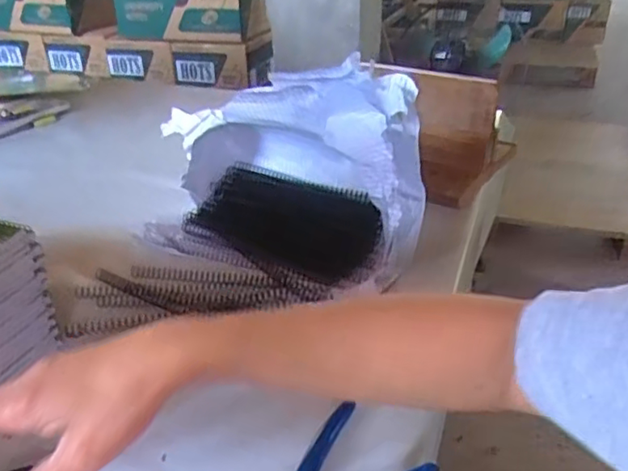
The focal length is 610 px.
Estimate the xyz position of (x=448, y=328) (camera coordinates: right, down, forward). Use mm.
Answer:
(74, 51, 340)

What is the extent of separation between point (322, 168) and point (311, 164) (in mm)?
14

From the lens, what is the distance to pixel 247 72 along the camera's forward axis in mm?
1756

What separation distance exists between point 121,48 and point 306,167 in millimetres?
1364

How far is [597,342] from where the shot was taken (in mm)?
292

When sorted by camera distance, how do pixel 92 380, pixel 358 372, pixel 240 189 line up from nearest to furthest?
1. pixel 92 380
2. pixel 358 372
3. pixel 240 189

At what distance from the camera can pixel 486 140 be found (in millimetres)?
768

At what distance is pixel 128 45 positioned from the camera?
181.5cm

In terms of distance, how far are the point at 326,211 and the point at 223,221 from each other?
11.6 cm

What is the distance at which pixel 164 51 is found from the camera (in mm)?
1778

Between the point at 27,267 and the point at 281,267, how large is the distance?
0.241m

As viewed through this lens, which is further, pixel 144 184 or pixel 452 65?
pixel 452 65

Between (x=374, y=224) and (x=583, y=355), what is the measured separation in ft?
1.189

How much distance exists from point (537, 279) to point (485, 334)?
1770 mm

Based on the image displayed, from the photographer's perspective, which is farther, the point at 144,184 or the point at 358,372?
the point at 144,184

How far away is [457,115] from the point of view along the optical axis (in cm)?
79.6

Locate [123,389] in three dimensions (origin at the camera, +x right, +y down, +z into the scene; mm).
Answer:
(-96, 78, 303)

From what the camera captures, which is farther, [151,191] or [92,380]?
[151,191]

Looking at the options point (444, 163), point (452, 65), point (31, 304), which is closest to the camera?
point (31, 304)

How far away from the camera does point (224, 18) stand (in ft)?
5.412

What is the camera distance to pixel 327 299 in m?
0.579

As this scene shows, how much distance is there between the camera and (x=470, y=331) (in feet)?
1.119

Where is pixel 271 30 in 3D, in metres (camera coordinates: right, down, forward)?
(-0.117, -0.572, 1.672)
